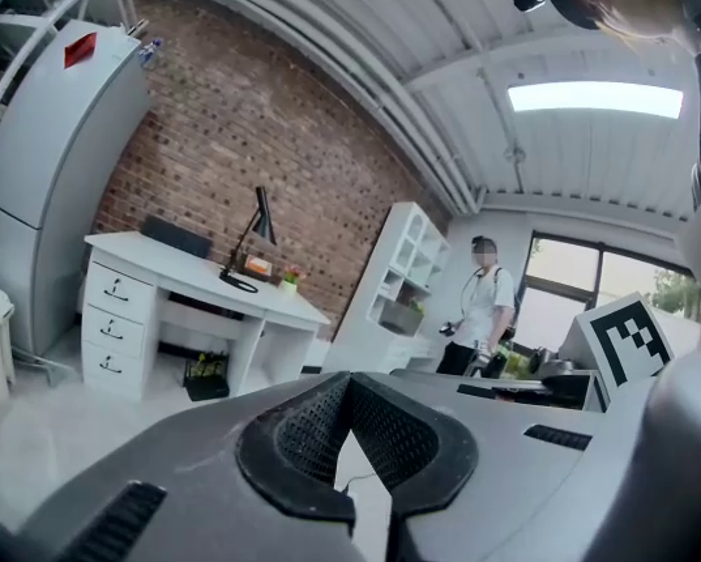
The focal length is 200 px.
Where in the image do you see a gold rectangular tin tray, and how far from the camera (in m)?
Gold rectangular tin tray not found
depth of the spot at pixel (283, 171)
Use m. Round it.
1.2 meters
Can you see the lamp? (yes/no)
Yes
